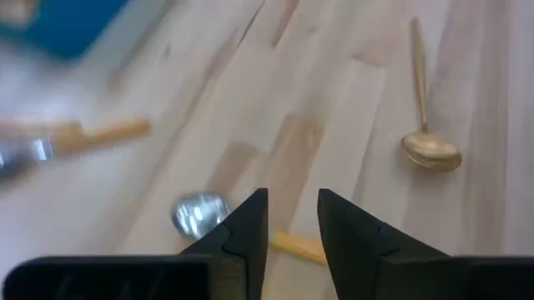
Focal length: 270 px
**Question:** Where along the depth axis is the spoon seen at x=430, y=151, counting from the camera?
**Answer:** ~24.6cm

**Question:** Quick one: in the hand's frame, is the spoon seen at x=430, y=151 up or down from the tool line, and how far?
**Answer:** down 2.8cm

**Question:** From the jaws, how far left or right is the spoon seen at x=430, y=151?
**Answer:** right 13.7cm

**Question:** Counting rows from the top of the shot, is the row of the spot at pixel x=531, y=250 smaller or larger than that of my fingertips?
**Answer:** larger

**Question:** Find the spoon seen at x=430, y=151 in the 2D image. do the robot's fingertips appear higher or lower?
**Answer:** lower

